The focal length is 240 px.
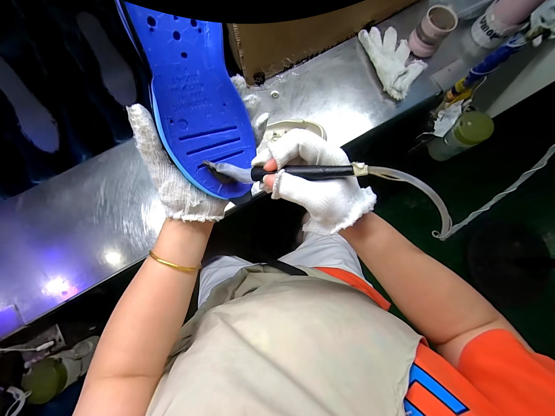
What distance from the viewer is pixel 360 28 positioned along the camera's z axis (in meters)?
0.55

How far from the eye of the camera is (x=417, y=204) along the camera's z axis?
1.25 meters

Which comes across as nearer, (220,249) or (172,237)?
(172,237)

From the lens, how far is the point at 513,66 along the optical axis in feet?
2.37

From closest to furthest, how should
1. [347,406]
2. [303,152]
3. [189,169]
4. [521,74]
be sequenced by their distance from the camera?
[347,406]
[303,152]
[189,169]
[521,74]

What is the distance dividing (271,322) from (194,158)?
189mm

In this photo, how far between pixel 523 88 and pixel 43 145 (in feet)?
4.32

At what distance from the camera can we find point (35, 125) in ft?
1.72

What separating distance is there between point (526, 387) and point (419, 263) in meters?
0.11

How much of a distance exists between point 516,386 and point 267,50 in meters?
0.56

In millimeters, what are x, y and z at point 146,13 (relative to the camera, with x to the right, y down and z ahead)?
(-104, -155, 189)

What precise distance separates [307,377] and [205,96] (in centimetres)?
26.5

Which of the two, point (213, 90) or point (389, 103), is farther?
point (389, 103)

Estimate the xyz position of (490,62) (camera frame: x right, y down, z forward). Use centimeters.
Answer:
(38.4, -26.4, 42.8)

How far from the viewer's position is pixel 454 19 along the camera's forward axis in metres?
0.48

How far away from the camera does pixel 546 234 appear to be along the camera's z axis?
1.41 m

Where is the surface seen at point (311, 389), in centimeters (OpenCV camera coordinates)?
(2.5, 13.4, 17.6)

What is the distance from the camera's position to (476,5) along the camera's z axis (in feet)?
1.73

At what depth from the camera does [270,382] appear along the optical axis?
0.585ft

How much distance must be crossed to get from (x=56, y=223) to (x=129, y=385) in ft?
1.32

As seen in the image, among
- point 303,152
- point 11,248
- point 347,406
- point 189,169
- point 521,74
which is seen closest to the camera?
point 347,406

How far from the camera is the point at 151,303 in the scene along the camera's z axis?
25.5 cm

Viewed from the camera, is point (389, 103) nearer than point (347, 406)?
No
